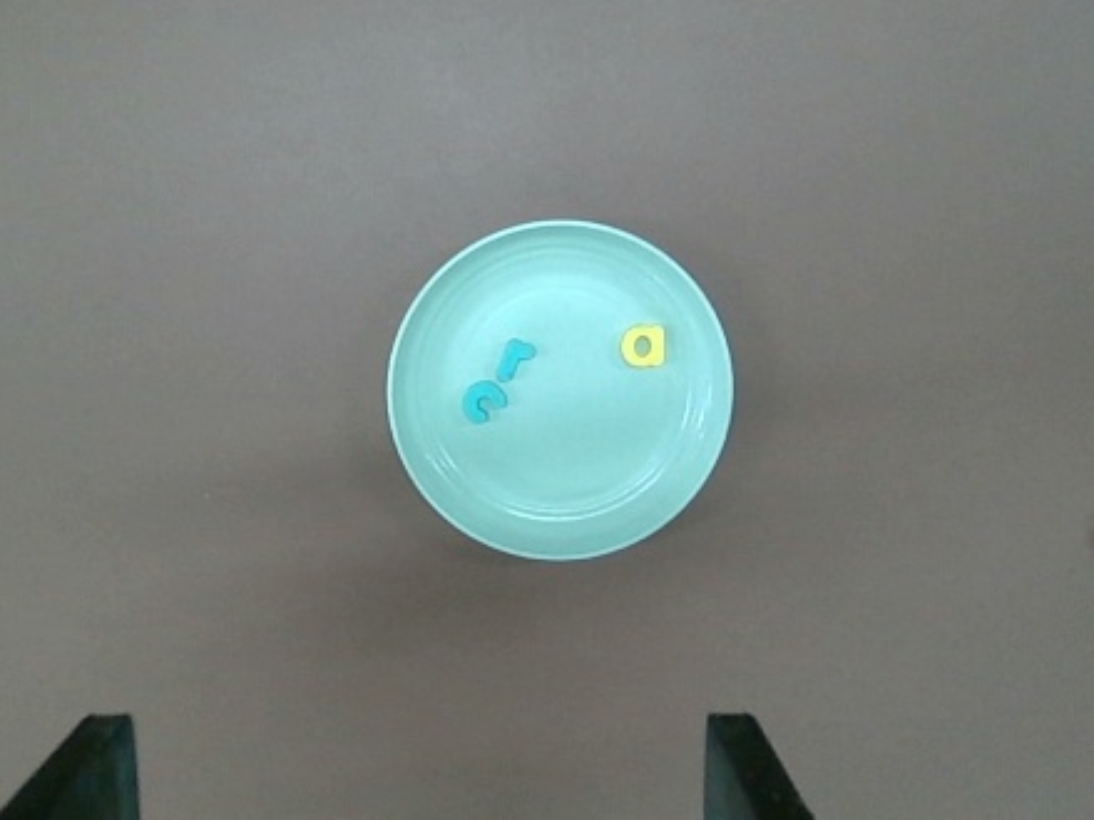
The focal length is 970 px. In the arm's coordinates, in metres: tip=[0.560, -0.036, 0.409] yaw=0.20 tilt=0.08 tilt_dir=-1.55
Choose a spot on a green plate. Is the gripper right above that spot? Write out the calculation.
Green plate: at (426, 438)
Spot straight below the gripper: (477, 359)
Gap right in the picture ≈ -0.030 m
Gap up in the picture ≈ -0.044 m
Picture right, in the arm's axes = (cos(yaw), sin(yaw)) = (cos(0.20), sin(0.20)) = (0.980, 0.199)
Picture up, in the arm's axes = (-sin(yaw), cos(yaw)) = (-0.199, 0.980)
Move = gap right × picture right + gap up × picture up = -0.030 × (0.980, 0.199) + (-0.044) × (-0.199, 0.980) = (-0.021, -0.049) m
New position = tip + move = (0.560, -0.036) + (-0.021, -0.049) = (0.539, -0.085) m
Length of the move = √((-0.021)² + (-0.049)²) = 0.053 m
Lined up (within 0.02 m)? 0.053 ≥ 0.02, so no
